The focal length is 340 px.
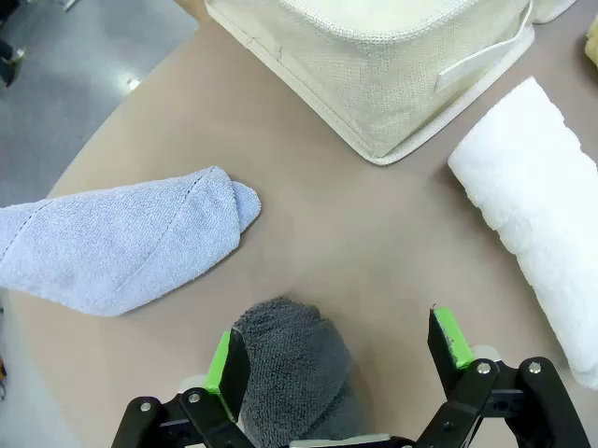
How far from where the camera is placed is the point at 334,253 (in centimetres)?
24.8

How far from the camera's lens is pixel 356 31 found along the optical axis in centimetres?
11.4

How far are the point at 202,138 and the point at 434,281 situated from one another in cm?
22.5

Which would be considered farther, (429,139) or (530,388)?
(429,139)

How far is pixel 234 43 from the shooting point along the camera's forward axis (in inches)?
11.49

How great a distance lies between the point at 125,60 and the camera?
1521 mm

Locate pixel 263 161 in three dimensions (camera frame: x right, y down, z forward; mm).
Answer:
(-27, -53, 269)

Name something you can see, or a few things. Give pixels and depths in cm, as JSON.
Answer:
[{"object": "dark grey roll", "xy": [294, 374], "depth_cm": 17.4}, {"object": "bench", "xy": [355, 243], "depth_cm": 24.5}]

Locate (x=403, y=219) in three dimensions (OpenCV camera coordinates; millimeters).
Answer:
(77, -6, 239)

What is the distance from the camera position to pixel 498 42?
6.15 inches

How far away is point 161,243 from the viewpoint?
21.6 cm

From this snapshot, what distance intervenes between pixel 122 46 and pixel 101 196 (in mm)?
1896

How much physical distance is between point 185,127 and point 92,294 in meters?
0.17

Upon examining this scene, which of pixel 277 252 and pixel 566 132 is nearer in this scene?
pixel 566 132

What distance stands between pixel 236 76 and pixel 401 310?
0.24 m

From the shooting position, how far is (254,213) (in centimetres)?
25.2

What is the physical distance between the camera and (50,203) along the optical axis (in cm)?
18.1

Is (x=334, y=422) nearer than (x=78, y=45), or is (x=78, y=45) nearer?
(x=334, y=422)
